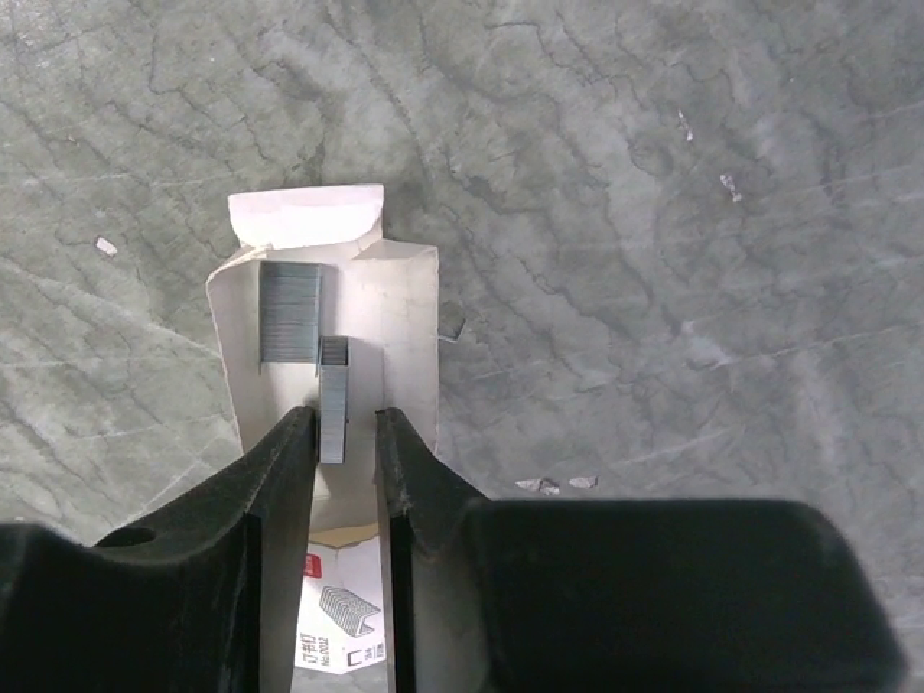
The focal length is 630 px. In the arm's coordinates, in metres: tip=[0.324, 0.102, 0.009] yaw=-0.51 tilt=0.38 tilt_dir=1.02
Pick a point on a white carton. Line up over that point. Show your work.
White carton: pixel (309, 224)
Spot straight below the gripper: (345, 422)
Error right in the picture: about -0.006 m
Error up in the picture: about 0.049 m
Picture right, in the arm's axes = (cos(yaw), sin(yaw)) = (cos(-0.51), sin(-0.51)) = (0.873, -0.488)
Picture up, in the arm's axes = (-sin(yaw), cos(yaw)) = (0.488, 0.873)
Move = error right * picture right + error up * picture up = -0.006 * (0.873, -0.488) + 0.049 * (0.488, 0.873) = (0.019, 0.046) m
Target = tip + move = (0.324, 0.102) + (0.019, 0.046) = (0.343, 0.148) m
Length of the move = sqrt(0.019^2 + 0.046^2) = 0.050 m
Lined up before moving (within 0.02 m)? 0.050 >= 0.02, so no
